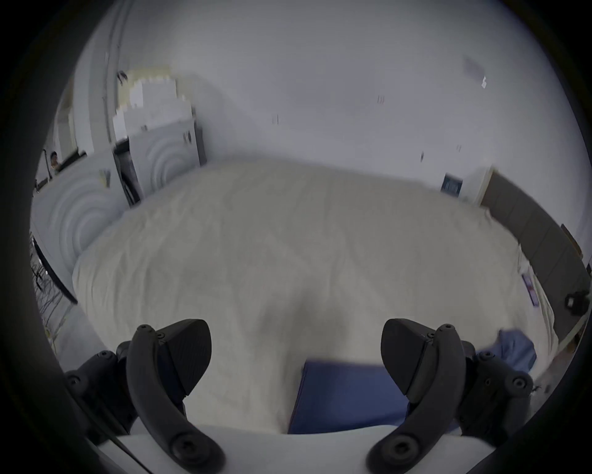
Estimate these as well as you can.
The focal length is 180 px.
**Question:** the camera and the spot at pixel x=198, y=104 less than 70 cm apart?
Options: No | Yes
**Answer:** No

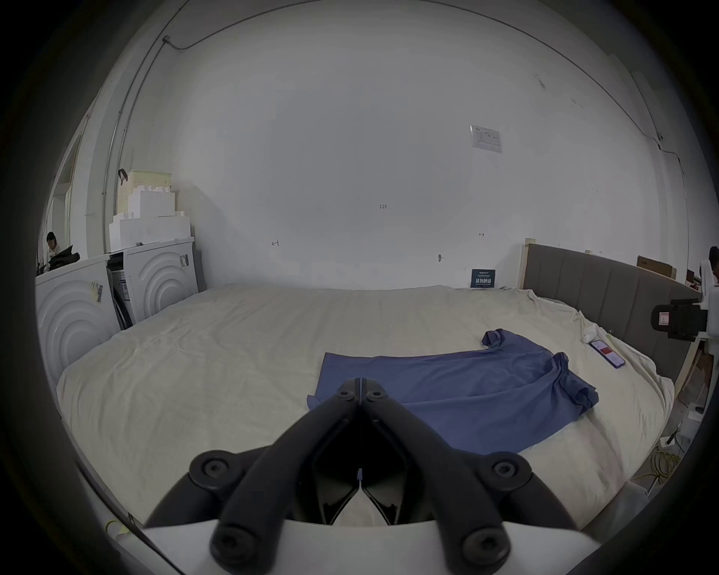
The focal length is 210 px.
**Question:** the camera and the spot at pixel x=260, y=139 less than 50 cm apart?
Options: No | Yes
**Answer:** No

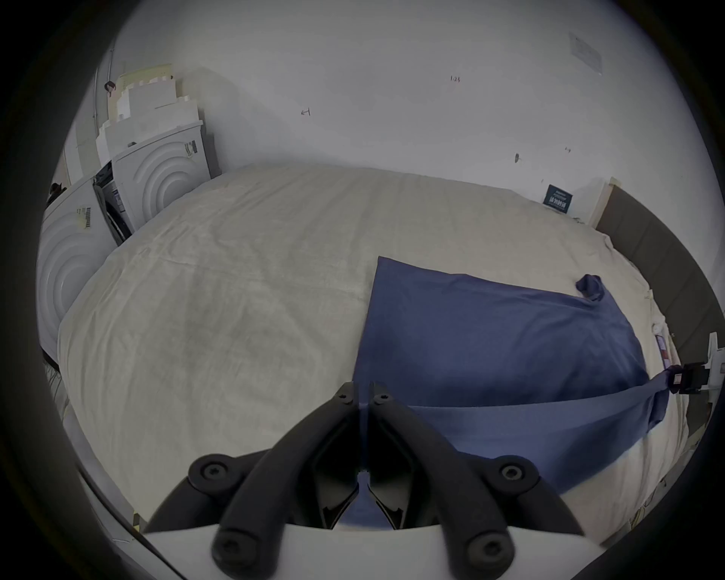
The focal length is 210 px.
**Question:** the camera and the spot at pixel x=504, y=184 less than 40 cm apart?
Options: No | Yes
**Answer:** No

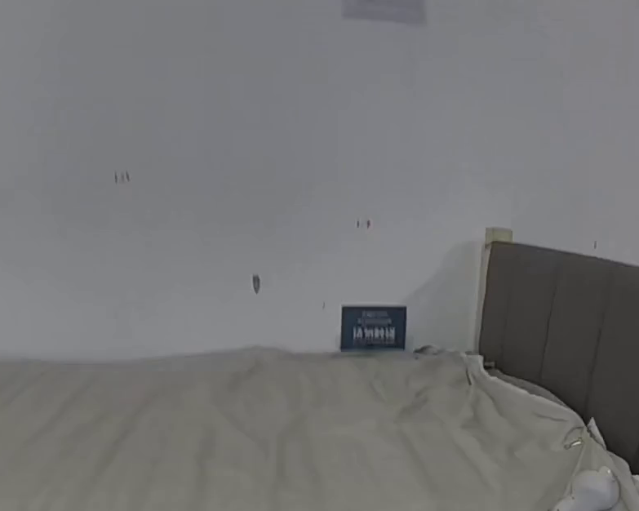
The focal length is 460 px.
**Question:** the camera and the spot at pixel x=290, y=294 less than 200 cm apart?
Options: Yes | No
**Answer:** Yes

